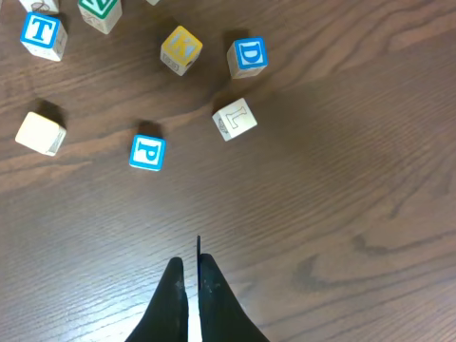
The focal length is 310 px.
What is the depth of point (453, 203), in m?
0.367
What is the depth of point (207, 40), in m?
0.340
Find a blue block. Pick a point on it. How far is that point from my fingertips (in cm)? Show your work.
Where the fingertips would meet: pixel (183, 282), depth ≈ 9.5 cm
Blue block: pixel (147, 152), depth ≈ 29.3 cm
Forward = object depth − fingertip depth = 29.3 − 9.5 = 19.8 cm
Right of the fingertips ≈ -3.5 cm
Down from the fingertips ≈ -5.1 cm
Total distance = √(forward² + right² + down²) = √(19.8² + (-3.5)² + (-5.1)²) = 20.7 cm
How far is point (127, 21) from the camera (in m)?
0.329
